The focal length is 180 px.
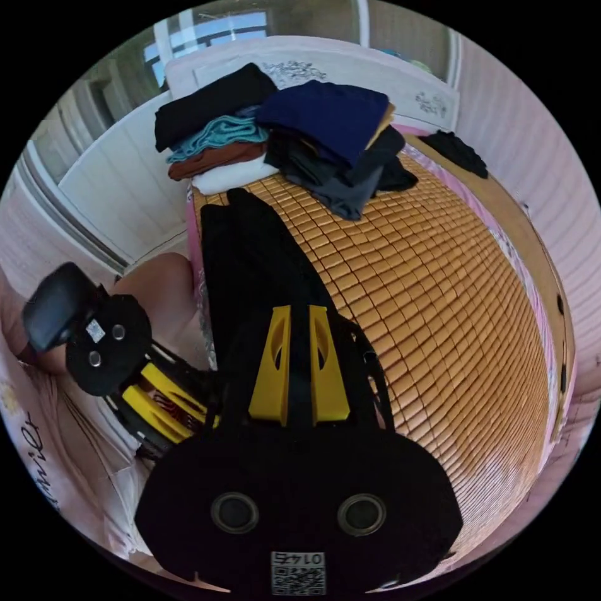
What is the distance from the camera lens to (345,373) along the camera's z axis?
7.2 centimetres

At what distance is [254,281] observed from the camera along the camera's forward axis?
0.291 metres

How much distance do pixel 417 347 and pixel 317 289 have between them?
0.202 metres

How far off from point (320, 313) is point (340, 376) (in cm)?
4.5

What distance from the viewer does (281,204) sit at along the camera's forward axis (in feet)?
1.257

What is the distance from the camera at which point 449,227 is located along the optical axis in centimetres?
35.8

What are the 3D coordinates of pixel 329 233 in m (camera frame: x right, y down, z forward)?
(0.058, -0.135, 0.343)

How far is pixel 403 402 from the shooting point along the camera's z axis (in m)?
0.228

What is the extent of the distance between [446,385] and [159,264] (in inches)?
23.89

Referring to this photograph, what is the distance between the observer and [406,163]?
490 millimetres

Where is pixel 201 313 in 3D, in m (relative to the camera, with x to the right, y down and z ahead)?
(-0.193, 0.024, 0.315)

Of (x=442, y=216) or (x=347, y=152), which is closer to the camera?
(x=347, y=152)

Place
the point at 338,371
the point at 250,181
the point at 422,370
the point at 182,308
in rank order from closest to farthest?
the point at 338,371 < the point at 422,370 < the point at 182,308 < the point at 250,181

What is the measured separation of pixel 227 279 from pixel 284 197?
0.250 meters

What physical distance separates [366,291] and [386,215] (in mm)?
216

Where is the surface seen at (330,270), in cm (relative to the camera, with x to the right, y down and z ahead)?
(5.4, -5.4, 31.2)

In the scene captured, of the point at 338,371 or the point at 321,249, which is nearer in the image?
the point at 338,371

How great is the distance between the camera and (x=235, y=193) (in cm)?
39.2

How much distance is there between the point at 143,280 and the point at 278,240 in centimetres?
27.4

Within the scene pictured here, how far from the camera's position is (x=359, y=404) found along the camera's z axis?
0.059 m

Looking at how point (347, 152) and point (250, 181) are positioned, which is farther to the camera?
point (250, 181)

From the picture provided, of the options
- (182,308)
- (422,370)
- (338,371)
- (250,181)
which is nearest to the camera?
(338,371)

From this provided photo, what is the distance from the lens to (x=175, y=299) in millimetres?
308
